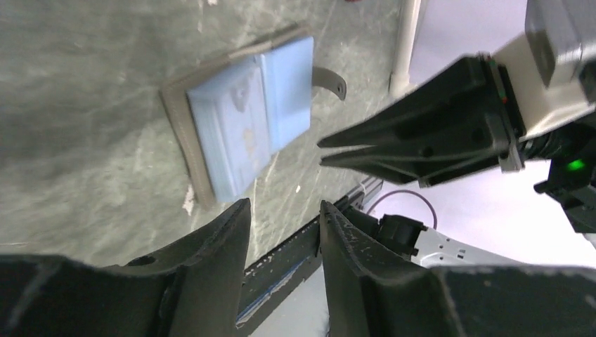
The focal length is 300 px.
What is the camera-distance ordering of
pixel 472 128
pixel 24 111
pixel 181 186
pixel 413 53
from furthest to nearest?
pixel 413 53, pixel 181 186, pixel 472 128, pixel 24 111

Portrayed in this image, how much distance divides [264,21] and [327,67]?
127 mm

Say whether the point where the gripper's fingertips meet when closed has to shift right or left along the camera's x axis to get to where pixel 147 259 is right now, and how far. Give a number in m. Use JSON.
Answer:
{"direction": "left", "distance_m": 0.032}

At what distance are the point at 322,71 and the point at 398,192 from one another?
59.1 cm

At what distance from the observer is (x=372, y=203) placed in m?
0.775

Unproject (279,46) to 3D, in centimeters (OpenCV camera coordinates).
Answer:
(-1.5, -10.2, 25.0)

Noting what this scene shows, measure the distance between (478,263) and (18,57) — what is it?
53.5 centimetres

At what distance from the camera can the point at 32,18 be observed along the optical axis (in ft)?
0.395

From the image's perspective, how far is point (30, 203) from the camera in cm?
14.1

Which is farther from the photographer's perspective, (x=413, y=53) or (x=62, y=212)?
(x=413, y=53)

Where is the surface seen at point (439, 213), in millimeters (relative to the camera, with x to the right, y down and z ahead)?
(364, 111, 772)

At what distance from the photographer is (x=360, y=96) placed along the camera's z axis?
1.533 feet

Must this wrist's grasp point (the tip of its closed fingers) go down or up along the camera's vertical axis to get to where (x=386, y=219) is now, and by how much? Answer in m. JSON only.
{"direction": "down", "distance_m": 0.070}

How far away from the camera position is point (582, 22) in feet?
0.445

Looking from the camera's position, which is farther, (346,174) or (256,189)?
(346,174)

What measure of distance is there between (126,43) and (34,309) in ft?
0.516

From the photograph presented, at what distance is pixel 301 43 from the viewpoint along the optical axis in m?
0.257

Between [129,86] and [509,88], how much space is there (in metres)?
0.224

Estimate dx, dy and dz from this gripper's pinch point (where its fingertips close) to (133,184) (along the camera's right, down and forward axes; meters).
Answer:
(-0.094, -0.009, 0.035)

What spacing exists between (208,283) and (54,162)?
120 mm

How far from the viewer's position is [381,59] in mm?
493

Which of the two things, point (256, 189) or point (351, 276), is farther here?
point (256, 189)

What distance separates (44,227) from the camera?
0.149 metres

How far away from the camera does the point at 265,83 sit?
9.53 inches

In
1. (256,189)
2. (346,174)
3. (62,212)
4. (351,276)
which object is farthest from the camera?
(346,174)

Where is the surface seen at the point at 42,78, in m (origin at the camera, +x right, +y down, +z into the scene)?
(-0.110, -0.039, 0.129)

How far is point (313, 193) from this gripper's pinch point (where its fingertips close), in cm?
29.1
